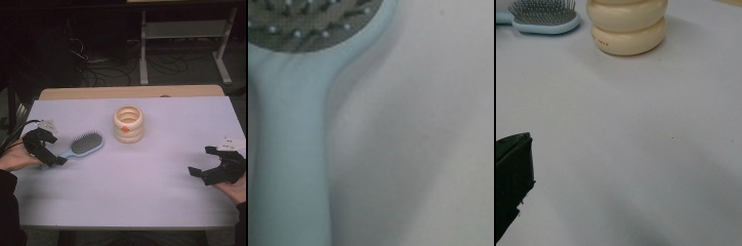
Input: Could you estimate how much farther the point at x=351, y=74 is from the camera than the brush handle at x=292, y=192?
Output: About 2.7 centimeters further away.
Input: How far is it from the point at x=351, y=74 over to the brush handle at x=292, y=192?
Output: About 5.0 centimeters, straight-line.
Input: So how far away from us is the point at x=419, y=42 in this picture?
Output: That's 16.8 centimeters.
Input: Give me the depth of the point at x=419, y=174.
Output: 16.0 centimeters.
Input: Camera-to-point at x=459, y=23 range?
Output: Roughly 17.2 centimeters from the viewpoint.
